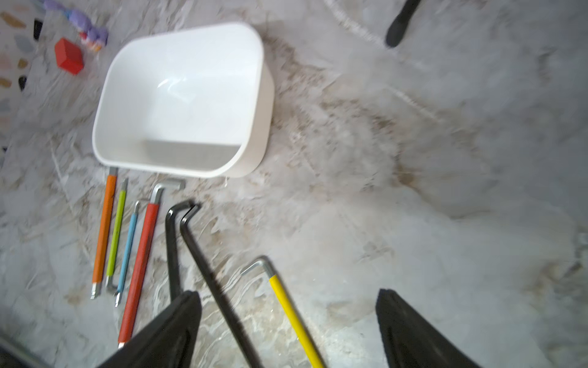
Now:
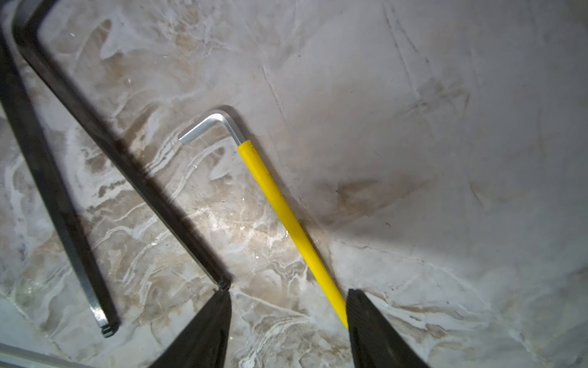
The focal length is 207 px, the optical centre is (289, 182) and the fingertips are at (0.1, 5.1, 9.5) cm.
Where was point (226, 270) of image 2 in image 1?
[260, 363]
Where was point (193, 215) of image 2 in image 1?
[243, 319]
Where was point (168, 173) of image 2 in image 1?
[233, 292]
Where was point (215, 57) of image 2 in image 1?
[260, 232]
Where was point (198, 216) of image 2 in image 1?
[246, 320]
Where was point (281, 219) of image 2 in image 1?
[294, 328]
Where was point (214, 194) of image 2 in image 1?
[255, 306]
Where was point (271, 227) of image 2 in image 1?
[287, 331]
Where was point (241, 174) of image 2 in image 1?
[271, 294]
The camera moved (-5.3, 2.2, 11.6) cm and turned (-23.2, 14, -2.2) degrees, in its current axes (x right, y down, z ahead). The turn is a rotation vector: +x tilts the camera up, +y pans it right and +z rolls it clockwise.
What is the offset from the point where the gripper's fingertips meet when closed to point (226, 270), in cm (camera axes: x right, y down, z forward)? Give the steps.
In image 1: (260, 363)
Lens distortion: small, but non-square pixels can throw off triangulation
Depth ≈ 15.2 cm
Right of the camera ≈ -4.6 cm
Down from the camera ≈ 6.0 cm
From the fingertips = (right, down, depth) - fingertips = (-4.6, 6.0, 15.2) - (0.1, 5.1, 9.5) = (-4.7, 0.9, 5.7) cm
If I closed now, would that point be between the fingertips? no
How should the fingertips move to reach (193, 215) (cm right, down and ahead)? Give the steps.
In image 1: (243, 319)
Lens distortion: small
Without the rotation = (243, 319) rotated by (23.2, -14, 2.2) degrees = (194, 223)
Disparity in y = 223 - 215 = 8 px, too small to triangulate
Depth ≈ 14.5 cm
Right of the camera ≈ -6.7 cm
Down from the camera ≈ 2.1 cm
From the fingertips = (right, down, depth) - fingertips = (-6.7, 2.1, 14.5) - (0.1, 5.1, 9.5) = (-6.8, -3.0, 5.0) cm
If I closed now, would that point be between the fingertips? no
